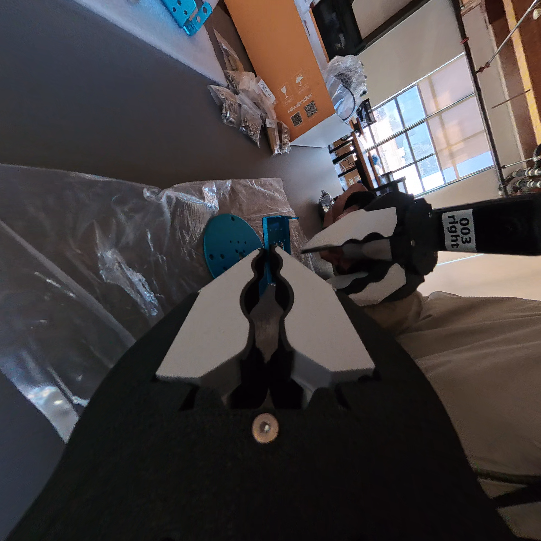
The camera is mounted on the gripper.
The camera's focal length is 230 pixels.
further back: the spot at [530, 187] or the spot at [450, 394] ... the spot at [530, 187]
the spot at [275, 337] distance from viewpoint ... 21 cm
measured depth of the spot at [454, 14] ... 429 cm
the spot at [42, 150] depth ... 10 cm
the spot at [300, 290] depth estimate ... 10 cm
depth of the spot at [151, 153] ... 15 cm
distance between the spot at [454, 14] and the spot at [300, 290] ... 729 cm
